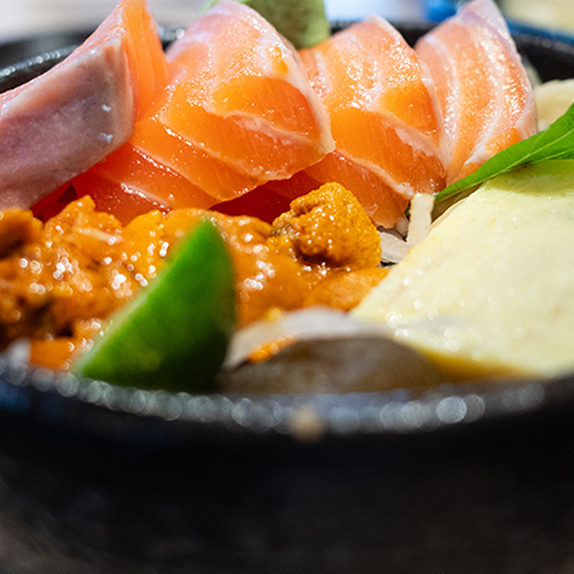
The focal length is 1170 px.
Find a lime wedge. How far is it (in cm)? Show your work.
Location: (172, 322)
Endpoints: (120, 384), (227, 253)
Apparent span = sqrt((227 - 120)^2 + (384 - 253)^2) = 169 px
Real span: about 2.2 cm
Depth = focal length * real span / apparent span = 1170 * 2.2 / 169 = 15.2 cm
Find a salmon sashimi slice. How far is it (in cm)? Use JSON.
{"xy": [43, 125], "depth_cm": 18.8}
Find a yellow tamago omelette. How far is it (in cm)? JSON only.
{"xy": [565, 262], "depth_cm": 16.5}
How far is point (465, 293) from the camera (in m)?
0.16
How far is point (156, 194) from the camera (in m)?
0.19
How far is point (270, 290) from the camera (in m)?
0.17
